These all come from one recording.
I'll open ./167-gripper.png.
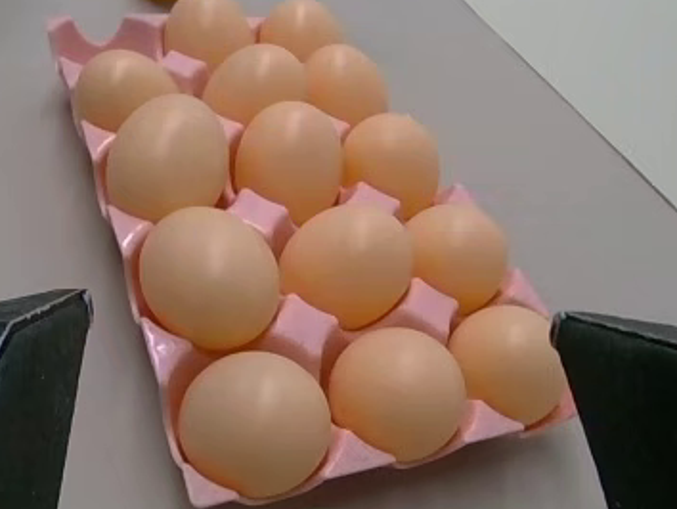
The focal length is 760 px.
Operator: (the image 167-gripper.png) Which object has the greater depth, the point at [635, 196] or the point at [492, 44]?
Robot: The point at [492, 44].
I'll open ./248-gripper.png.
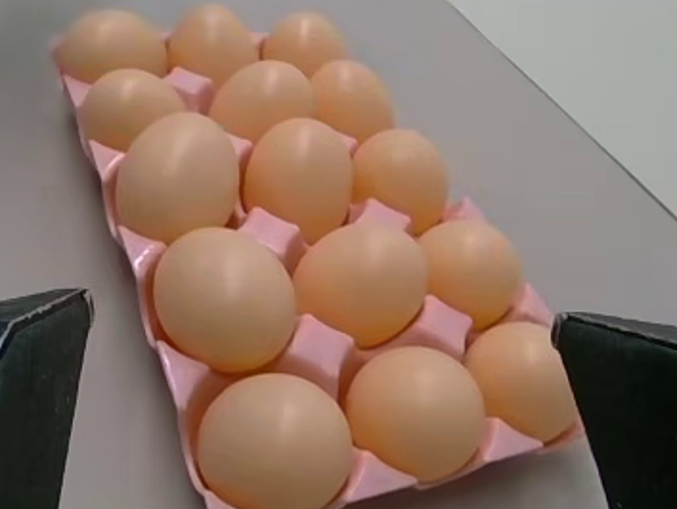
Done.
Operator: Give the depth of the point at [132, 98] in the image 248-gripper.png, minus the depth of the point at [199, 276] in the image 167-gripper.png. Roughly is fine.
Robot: 2 inches.
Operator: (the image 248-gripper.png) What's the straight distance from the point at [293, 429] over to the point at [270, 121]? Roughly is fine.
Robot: 5 inches.
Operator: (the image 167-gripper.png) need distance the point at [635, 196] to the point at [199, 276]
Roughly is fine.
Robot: 10 inches.
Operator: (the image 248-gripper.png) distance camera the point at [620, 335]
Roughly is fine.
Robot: 3 inches.
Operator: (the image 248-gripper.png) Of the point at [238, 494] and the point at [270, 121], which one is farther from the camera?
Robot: The point at [270, 121].
